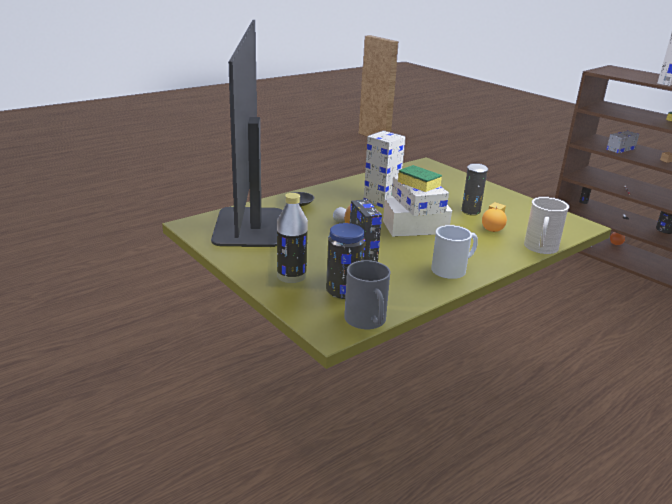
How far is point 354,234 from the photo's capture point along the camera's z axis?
1250 mm

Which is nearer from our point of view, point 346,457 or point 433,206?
point 433,206

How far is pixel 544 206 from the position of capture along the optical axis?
5.121ft

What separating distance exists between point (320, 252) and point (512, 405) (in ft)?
3.280

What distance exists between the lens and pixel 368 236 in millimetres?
1293

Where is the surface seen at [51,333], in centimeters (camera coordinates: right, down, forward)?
(-106.6, 30.5, 232.4)

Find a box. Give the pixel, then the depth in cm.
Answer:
(382,165), 169.1 cm

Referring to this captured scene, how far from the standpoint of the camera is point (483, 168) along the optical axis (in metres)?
1.667

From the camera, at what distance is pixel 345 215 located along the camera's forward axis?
157.2 centimetres

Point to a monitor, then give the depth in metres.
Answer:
[245, 158], 1.412 metres

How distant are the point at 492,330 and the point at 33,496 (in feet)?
5.501

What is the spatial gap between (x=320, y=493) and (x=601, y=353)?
125.9cm

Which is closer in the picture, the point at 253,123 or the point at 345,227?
the point at 345,227

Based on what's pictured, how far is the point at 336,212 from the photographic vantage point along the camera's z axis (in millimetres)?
1622

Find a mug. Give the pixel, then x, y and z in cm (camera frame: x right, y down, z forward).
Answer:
[452, 251], at (25.6, -0.1, 137.1)

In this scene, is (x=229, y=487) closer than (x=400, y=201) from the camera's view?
No

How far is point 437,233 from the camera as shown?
138.7cm

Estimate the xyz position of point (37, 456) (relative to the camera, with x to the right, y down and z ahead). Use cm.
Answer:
(-86.3, 59.1, 179.3)

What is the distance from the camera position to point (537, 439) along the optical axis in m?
1.944

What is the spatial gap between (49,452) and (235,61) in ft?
4.296
